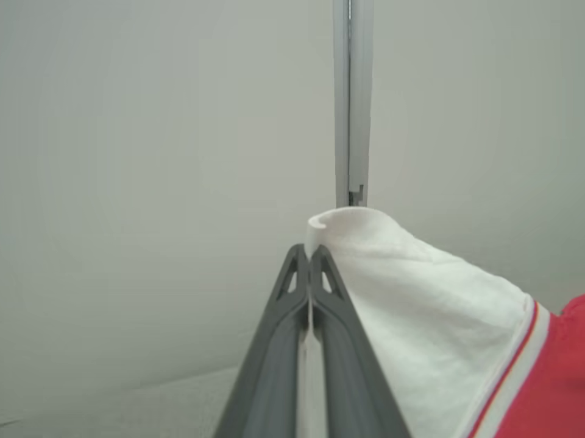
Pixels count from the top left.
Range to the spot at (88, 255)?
The camera is 55.7 cm from the spot at (88, 255).
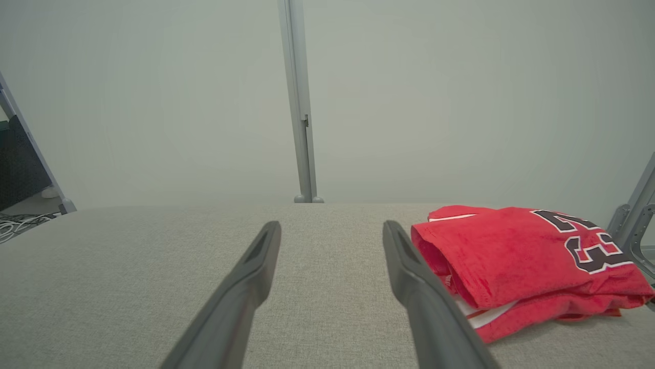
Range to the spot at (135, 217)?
The camera is 52.9 cm from the spot at (135, 217).
